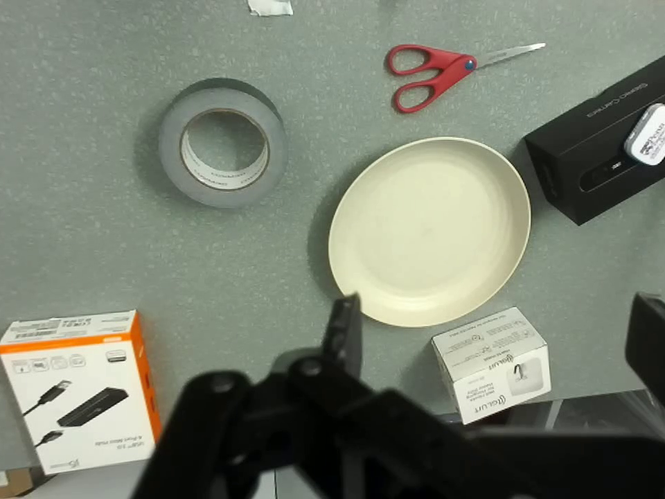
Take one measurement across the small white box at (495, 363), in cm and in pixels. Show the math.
True size ≈ 12.3 cm
Edge pixels: (479, 319), (512, 406)
Size in the image = √((512 - 479)² + (406 - 319)²) = 93 px
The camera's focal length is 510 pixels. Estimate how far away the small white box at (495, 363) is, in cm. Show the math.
Distance = focal length × true size / size in the image = 510 × 12.3 / 93 = 67.5 cm
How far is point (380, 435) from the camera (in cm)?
8.7
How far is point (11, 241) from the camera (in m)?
0.522
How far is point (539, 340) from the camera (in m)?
0.672
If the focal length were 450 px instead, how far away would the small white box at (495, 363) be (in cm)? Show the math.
Distance = focal length × true size / size in the image = 450 × 12.3 / 93 = 59.5 cm
